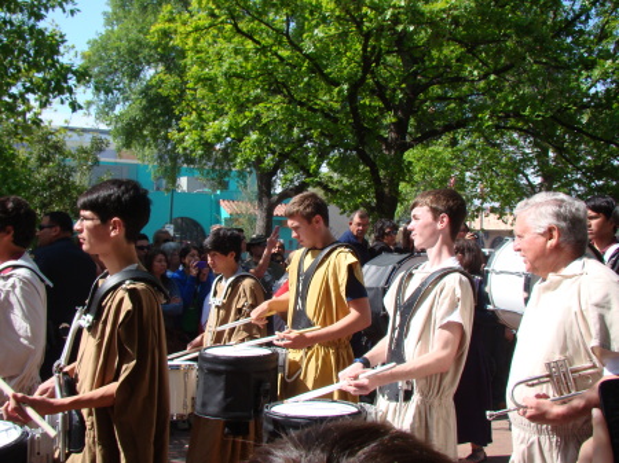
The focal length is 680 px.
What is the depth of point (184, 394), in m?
3.938
